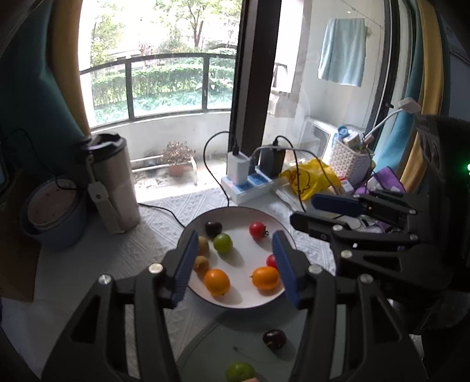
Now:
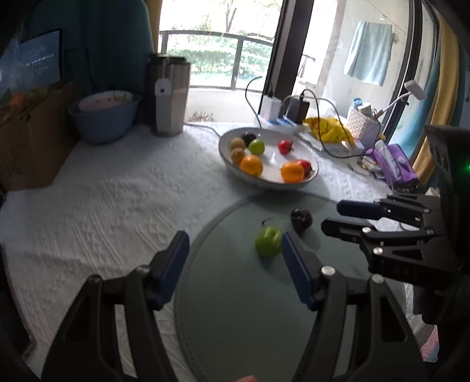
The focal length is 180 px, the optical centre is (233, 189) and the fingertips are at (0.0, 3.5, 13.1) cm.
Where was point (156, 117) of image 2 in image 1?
[103, 222]
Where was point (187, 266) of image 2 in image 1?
out of view
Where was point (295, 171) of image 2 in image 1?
[268, 279]
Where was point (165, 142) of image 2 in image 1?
[122, 243]
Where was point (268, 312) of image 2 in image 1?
out of view
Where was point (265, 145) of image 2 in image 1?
[234, 232]
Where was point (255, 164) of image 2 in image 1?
[220, 284]
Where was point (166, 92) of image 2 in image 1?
[103, 197]
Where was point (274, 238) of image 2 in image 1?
[242, 376]
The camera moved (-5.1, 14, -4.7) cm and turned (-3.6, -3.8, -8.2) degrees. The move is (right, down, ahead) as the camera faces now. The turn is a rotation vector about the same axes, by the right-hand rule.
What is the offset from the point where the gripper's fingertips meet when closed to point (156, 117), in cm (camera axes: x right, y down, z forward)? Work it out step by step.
Match in image 1: (103, 222)
Lens distortion: too large to triangulate
Depth by eye: about 28.3 cm
Right of the camera: about -13.8 cm
Down from the camera: about -13.0 cm
Offset = (right, down, depth) - fingertips = (-13.8, -13.0, 28.3) - (0.0, 3.5, 13.1) = (-13.8, -16.5, 15.2) cm
If I closed now, would that point be between the fingertips? no
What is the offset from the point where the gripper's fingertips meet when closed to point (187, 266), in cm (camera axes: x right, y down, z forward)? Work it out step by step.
Match in image 1: out of view, so can't triangulate
Depth by eye: about 16.0 cm
Right of the camera: about -4.5 cm
Down from the camera: about 7.5 cm
Offset = (right, down, depth) - fingertips = (-4.5, 7.5, 16.0) - (0.0, 3.5, 13.1) = (-4.5, 4.0, 2.9) cm
If I closed now, would that point be between the fingertips? no
